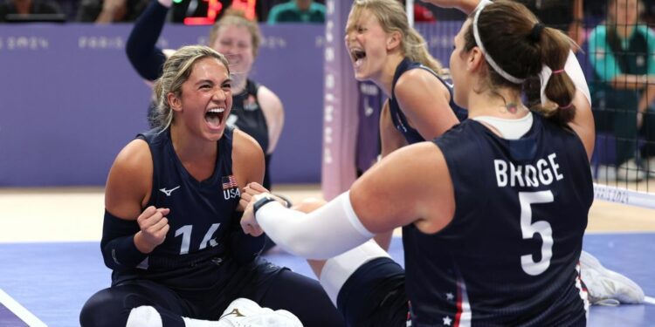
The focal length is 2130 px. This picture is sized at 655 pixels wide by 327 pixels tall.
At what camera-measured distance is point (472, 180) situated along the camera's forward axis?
518 centimetres

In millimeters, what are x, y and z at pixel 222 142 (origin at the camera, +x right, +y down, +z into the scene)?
(-388, -77, 7852)

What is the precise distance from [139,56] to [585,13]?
11.3 meters

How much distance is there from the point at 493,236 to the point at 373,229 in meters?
0.30

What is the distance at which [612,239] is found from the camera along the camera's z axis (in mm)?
13437

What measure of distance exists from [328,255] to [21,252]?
7.22 meters

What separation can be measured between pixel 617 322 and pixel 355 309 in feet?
9.91

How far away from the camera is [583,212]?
18.5 ft

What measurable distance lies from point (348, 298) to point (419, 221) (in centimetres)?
100

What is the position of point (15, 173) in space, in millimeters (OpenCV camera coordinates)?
(-2761, 85, 18828)

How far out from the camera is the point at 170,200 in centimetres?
747

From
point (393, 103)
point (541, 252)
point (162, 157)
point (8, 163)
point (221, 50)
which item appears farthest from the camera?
point (8, 163)

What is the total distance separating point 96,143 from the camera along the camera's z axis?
1898 centimetres

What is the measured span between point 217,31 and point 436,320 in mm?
6946

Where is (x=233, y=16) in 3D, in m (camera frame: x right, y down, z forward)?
(-0.55, -0.87, 12.52)

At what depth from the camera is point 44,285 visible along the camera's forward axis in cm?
1058

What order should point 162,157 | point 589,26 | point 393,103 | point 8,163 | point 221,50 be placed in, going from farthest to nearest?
point 8,163, point 589,26, point 221,50, point 393,103, point 162,157

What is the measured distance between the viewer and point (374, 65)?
1019 centimetres

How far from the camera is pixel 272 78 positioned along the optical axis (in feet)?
63.3

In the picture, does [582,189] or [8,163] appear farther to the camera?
[8,163]

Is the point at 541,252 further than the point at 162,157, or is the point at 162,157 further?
the point at 162,157

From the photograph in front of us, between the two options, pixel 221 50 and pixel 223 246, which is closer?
pixel 223 246

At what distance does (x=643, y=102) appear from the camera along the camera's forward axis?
63.4 ft
